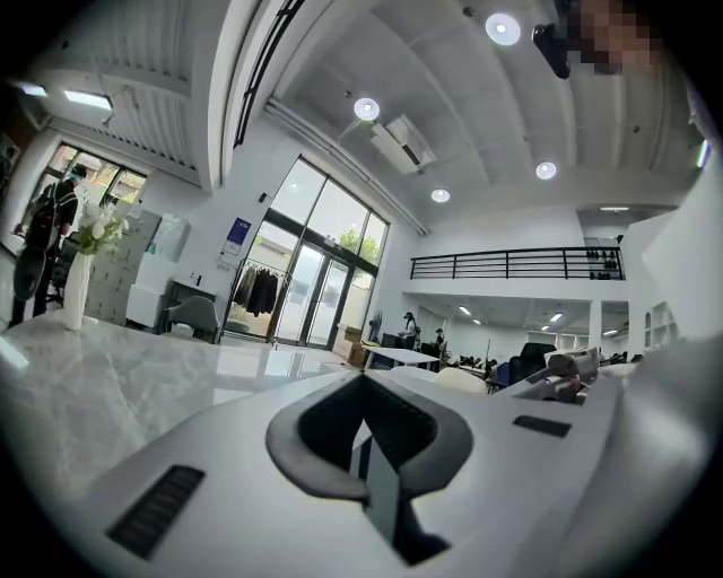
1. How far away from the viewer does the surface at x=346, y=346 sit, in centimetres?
383.4 cm
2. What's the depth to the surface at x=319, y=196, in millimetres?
3957 mm
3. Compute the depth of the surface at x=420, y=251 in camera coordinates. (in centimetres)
574.2 cm
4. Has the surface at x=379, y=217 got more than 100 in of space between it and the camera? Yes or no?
Yes
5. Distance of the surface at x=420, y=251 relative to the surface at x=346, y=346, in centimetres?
407.6 cm
